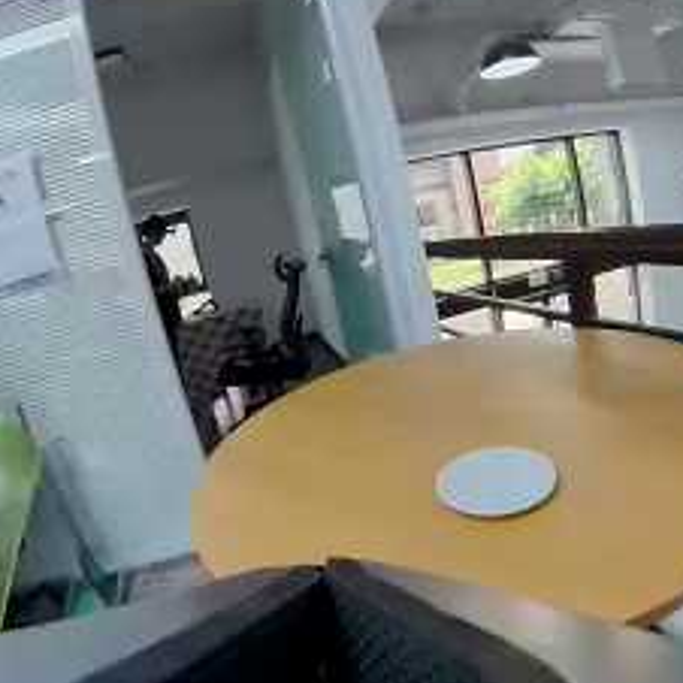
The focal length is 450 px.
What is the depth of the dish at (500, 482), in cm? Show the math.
Physical size ≈ 15.0 cm
Edges: (439, 483), (557, 483)
Size in the image = 557 - 439 = 118 px
Distance from the camera = focal length * physical size / size in the image = 450 * 15.0 / 118 = 57.2 cm
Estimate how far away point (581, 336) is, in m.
0.990
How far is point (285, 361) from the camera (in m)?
2.794
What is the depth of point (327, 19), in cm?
153.1
